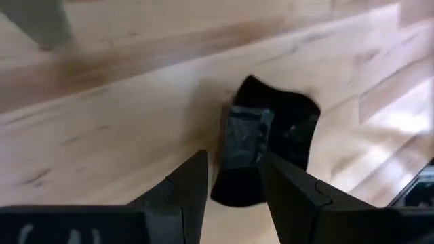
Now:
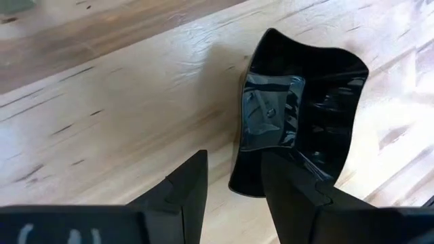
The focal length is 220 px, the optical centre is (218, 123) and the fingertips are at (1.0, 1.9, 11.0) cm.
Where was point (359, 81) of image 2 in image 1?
[315, 117]
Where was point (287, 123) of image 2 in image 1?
[258, 146]
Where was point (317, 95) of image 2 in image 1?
[282, 126]
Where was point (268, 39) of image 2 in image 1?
[246, 81]
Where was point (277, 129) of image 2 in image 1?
[250, 152]
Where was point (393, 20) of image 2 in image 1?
[341, 72]
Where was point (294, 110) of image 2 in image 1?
[264, 136]
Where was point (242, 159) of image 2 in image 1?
[223, 175]
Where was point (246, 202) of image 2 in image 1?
[226, 212]
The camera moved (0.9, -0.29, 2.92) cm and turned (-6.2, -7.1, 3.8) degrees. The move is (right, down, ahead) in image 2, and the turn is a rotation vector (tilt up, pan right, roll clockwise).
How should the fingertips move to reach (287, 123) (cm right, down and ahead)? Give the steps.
Match in image 1: (258, 146)
Lens distortion: small
Corrected for the turn = (258, 146) rotated by (6.2, 7.1, -3.8) degrees = (287, 119)
Shift in y = 119 - 123 = -4 px, too small to triangulate
Depth by eye ≈ 14.9 cm
Right of the camera = (x - centre x) × depth / focal length = (287 - 218) × 14.9 / 220 = 4.7 cm
Down from the camera = (y - centre y) × depth / focal length = (123 - 123) × 14.9 / 220 = 0.0 cm
From the fingertips = (right, down, depth) - fingertips = (4.7, 0.0, 14.9) - (1.0, 1.9, 11.0) = (3.7, -1.9, 3.9) cm
Between the fingers? no
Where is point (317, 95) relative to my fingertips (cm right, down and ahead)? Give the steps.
Match in image 1: (282, 126)
Lens distortion: small
Corrected for the turn = (282, 126) rotated by (6.2, 7.1, -3.8) degrees = (313, 96)
Shift in x = 313 - 317 = -4 px, too small to triangulate
Depth by eye ≈ 14.3 cm
Right of the camera = (x - centre x) × depth / focal length = (317 - 218) × 14.3 / 220 = 6.4 cm
Down from the camera = (y - centre y) × depth / focal length = (95 - 123) × 14.3 / 220 = -1.8 cm
From the fingertips = (right, down, depth) - fingertips = (6.4, -1.8, 14.3) - (1.0, 1.9, 11.0) = (5.4, -3.7, 3.3) cm
Between the fingers? no
